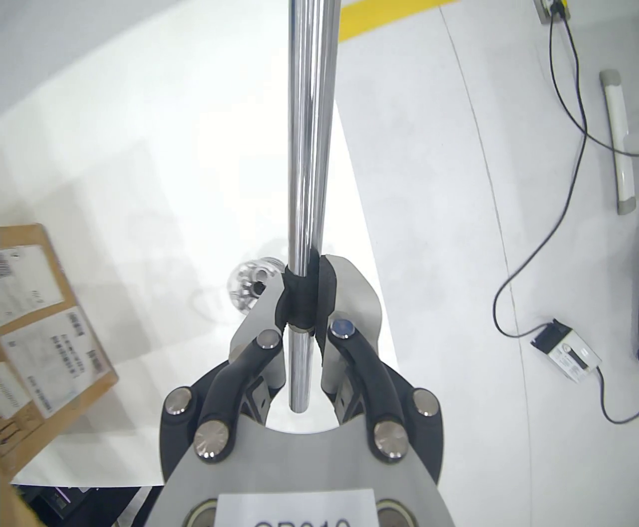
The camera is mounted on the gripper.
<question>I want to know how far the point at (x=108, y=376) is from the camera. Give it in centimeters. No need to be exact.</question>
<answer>32</answer>
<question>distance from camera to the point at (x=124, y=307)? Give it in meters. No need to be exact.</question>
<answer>0.30</answer>
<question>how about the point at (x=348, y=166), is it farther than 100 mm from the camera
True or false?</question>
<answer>True.</answer>
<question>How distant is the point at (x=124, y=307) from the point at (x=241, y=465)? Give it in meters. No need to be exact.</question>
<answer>0.33</answer>
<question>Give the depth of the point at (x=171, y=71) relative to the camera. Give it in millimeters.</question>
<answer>237</answer>
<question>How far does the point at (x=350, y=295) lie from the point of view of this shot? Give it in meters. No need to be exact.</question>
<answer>0.09</answer>
